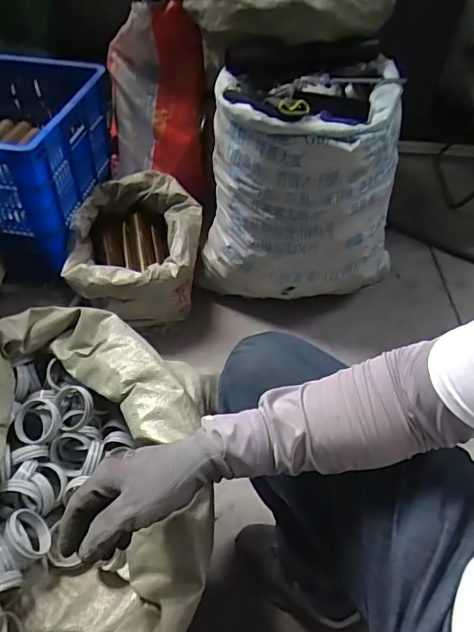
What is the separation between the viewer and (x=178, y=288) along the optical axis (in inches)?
44.37

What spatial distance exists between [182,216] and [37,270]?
40.2 cm

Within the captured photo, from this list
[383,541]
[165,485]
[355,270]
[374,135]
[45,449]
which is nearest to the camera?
[165,485]

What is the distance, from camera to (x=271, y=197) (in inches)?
39.11

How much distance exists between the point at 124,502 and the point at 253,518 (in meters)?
0.535

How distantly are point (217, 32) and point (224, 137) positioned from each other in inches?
8.51

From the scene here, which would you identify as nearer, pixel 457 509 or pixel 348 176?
pixel 457 509

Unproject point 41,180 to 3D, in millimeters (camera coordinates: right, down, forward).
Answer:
(-436, -301, 1087)

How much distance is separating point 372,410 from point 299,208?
60.1 centimetres

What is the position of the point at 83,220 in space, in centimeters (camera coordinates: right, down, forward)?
(-37.9, -23.5, 119.9)

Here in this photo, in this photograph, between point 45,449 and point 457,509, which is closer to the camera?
point 457,509

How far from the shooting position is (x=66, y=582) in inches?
22.96

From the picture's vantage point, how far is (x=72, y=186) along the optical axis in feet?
3.970

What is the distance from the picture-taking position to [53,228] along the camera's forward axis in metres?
1.198

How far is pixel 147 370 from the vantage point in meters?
0.625

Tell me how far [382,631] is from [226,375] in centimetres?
30.2

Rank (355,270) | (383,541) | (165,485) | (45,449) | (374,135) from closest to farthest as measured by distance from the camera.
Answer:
1. (165,485)
2. (383,541)
3. (45,449)
4. (374,135)
5. (355,270)

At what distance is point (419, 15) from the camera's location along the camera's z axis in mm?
965

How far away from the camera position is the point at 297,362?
574mm

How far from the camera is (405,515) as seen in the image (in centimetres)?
49.0

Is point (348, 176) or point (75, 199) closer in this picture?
point (348, 176)

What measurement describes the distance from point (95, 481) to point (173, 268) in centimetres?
69.4

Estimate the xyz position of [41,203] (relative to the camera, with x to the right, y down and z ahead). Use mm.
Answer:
(-455, -261, 1134)
